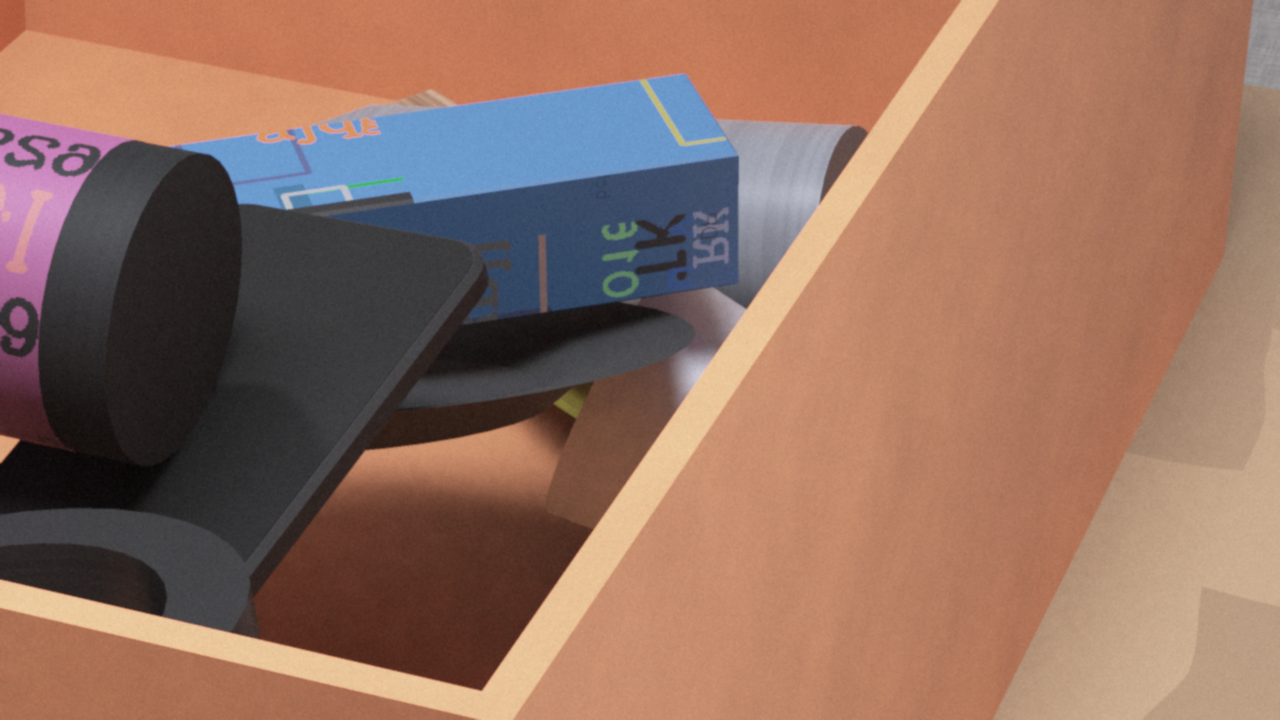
| the spot at (495,83) distance from viewpoint (millimeters) | 1295 |
| sensor-to-spot at (721,323) distance (millimeters) | 1032 |
| closest between the spot at (85,660) and the spot at (357,89) | spot at (85,660) |
| camera depth of the spot at (919,664) (millimeters) | 934 |
| which farther the spot at (457,417) vs the spot at (577,395) | spot at (577,395) |
| the spot at (457,417) distance from the spot at (85,660) (millimeters) | 272 |
